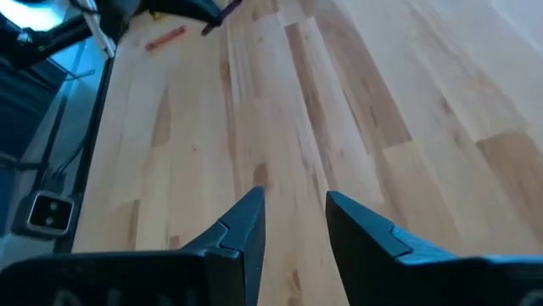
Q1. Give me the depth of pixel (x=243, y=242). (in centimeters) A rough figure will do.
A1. 6 cm, roughly.

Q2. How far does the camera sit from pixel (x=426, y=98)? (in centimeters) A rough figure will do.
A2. 27 cm or so.

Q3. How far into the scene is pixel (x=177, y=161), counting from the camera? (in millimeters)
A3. Roughly 340 mm.

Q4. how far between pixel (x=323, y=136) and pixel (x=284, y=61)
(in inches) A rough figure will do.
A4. Roughly 5 in.

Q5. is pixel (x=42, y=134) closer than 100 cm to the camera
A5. No

